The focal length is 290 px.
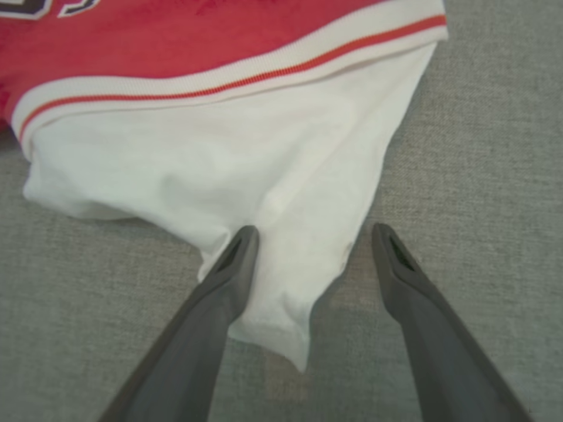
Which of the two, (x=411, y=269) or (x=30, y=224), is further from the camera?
(x=30, y=224)

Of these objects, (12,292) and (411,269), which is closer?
(411,269)

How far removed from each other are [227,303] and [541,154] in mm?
123

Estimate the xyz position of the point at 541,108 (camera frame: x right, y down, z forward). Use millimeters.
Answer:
(102, -41, 104)

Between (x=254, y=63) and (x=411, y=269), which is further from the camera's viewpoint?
(x=254, y=63)

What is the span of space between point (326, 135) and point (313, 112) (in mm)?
11

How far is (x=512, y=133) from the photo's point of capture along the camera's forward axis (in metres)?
0.103

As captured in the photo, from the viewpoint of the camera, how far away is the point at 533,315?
89 millimetres

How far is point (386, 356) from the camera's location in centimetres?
9.3

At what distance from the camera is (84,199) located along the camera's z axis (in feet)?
0.328

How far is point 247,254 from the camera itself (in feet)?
0.307

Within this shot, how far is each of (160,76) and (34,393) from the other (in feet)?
0.409

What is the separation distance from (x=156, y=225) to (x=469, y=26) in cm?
15.7

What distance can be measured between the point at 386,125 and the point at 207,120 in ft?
0.222

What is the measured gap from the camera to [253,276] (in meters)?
0.101

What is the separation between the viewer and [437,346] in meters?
0.063

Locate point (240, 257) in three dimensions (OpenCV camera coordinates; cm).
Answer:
(-1.3, 1.4, 9.0)

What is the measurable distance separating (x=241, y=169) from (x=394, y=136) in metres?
0.060

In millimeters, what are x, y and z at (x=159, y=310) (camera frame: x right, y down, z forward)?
(-43, 35, 104)

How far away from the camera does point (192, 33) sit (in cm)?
12.2

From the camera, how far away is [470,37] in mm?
116
